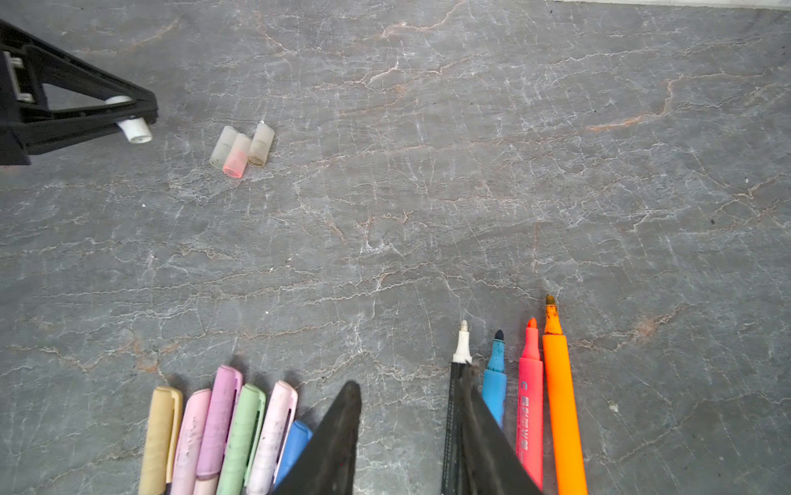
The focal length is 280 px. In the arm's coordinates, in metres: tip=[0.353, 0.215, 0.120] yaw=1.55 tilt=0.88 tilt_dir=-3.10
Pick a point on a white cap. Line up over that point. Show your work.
White cap: at (135, 130)
Going straight down, the gripper lands at: (414, 382)
Error right in the image ≈ -0.217 m
Error up in the image ≈ 0.172 m
Image right, in the arm's axes = (cos(yaw), sin(yaw)) = (cos(1.55), sin(1.55)) = (0.021, 1.000)
Image up, in the arm's axes = (-sin(yaw), cos(yaw)) = (-1.000, 0.021)
Move = error right × image right + error up × image up = -0.217 × (0.021, 1.000) + 0.172 × (-1.000, 0.021) = (-0.177, -0.213) m
Goal = tip + move = (0.353, 0.215) + (-0.177, -0.213) = (0.176, 0.002) m
Distance to move = √((-0.177)² + (-0.213)²) = 0.277 m
Lined up before moving (within 0.02 m)? 0.277 ≥ 0.02, so no
